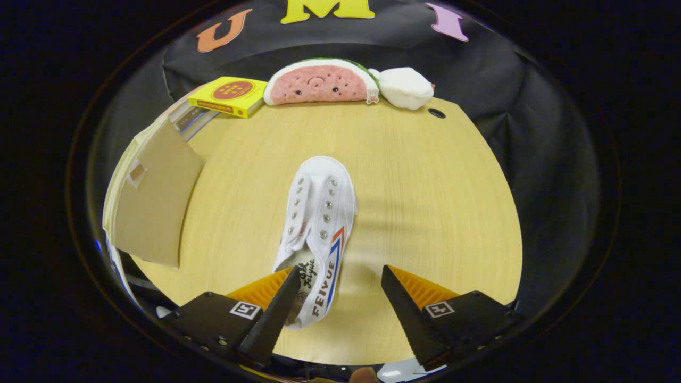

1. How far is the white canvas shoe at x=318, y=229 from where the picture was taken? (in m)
0.157
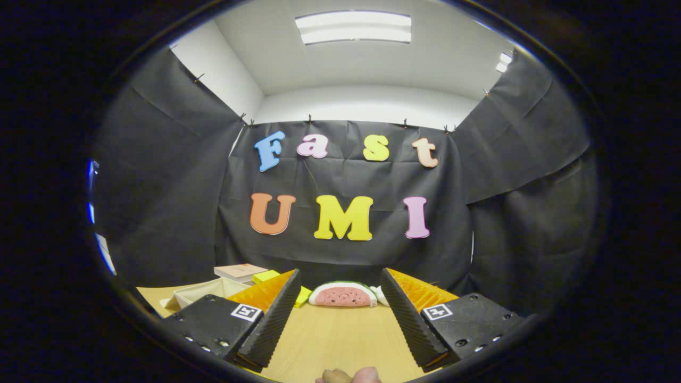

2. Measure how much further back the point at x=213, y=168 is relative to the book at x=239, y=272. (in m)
0.403
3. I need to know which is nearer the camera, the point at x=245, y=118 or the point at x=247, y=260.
point at x=247, y=260
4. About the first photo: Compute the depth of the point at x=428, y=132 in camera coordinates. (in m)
0.310
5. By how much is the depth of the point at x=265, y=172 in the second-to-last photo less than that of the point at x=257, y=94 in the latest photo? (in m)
1.462
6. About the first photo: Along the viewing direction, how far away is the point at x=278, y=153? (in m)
0.283
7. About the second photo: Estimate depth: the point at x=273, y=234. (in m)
1.002
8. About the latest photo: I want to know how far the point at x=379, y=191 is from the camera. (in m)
1.072
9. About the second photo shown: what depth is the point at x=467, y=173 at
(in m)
0.917
